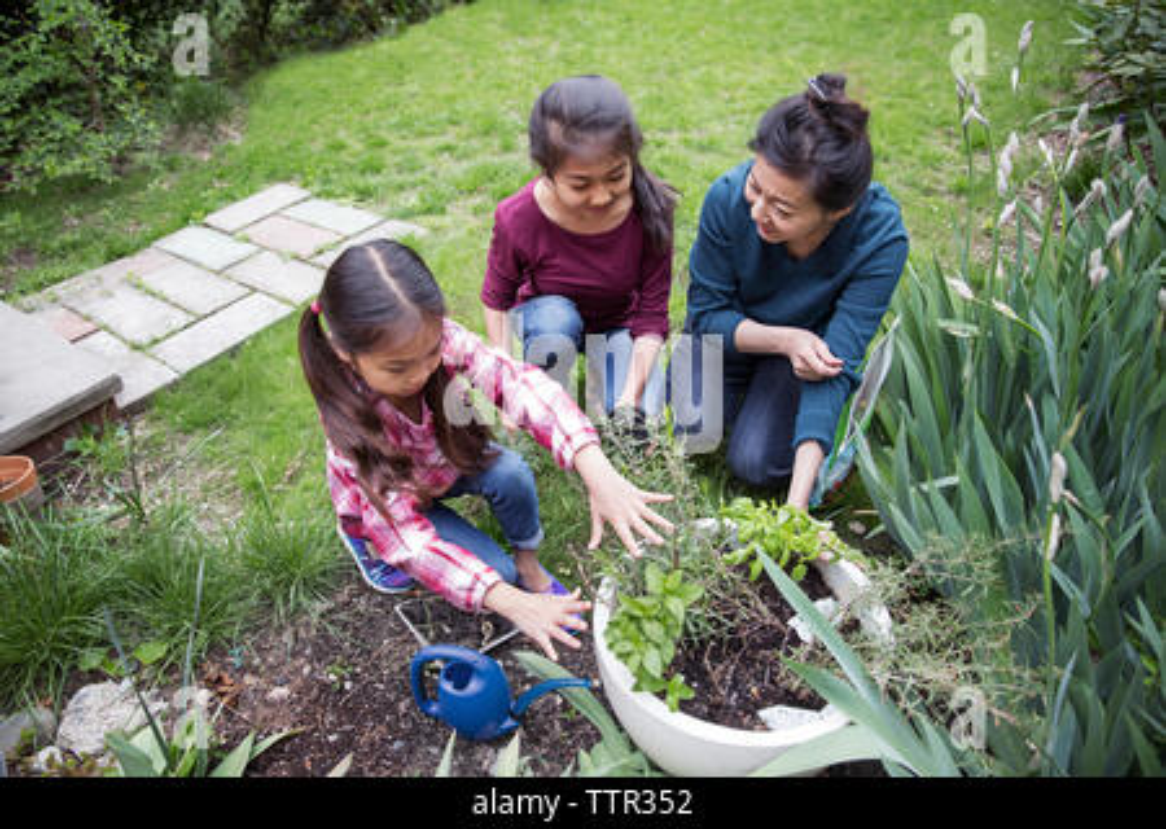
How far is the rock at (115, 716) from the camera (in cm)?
171.7
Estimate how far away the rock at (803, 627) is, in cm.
149.6
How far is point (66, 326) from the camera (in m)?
3.031
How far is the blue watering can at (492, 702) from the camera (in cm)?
149.2
